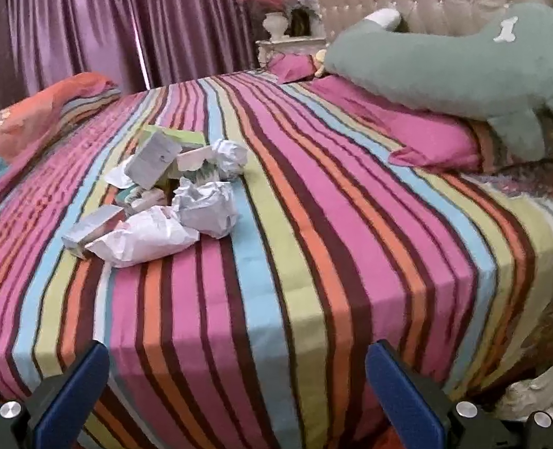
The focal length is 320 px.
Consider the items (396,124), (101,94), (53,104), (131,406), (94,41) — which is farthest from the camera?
(94,41)

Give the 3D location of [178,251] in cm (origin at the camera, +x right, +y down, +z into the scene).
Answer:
(-10.9, 3.0, 34.0)

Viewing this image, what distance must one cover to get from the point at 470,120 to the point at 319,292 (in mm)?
401

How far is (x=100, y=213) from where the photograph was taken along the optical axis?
1.232 ft

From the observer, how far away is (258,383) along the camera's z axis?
28.0 centimetres

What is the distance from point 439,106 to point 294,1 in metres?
1.95

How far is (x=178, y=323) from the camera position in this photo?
270mm

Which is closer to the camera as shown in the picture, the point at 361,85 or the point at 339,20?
the point at 361,85

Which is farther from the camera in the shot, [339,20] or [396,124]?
[339,20]

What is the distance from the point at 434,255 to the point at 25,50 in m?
3.26

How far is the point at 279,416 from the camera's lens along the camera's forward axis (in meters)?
0.31

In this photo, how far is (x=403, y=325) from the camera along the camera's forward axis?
11.13 inches

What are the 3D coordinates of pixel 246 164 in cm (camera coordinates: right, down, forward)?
(-4.7, -9.9, 51.3)

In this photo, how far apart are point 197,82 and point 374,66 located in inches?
43.02

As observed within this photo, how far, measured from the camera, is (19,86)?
6.532 ft

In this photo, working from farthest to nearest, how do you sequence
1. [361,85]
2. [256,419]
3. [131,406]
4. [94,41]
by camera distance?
[94,41]
[361,85]
[256,419]
[131,406]

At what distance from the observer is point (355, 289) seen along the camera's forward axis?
0.29 metres

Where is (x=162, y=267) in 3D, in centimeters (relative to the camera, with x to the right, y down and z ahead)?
(-12.2, 4.5, 32.0)

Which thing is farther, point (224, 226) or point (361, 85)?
point (361, 85)

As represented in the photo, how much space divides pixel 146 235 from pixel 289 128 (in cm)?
43.9

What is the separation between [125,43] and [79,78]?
1.44 meters

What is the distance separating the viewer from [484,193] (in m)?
0.40

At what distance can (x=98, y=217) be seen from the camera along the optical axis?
368mm
